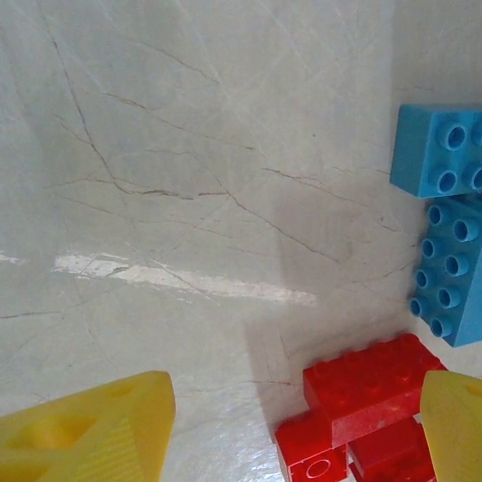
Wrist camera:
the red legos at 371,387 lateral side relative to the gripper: right
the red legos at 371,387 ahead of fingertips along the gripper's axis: 0.06 meters
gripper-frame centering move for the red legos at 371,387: 0.03 meters right, 0.06 meters down
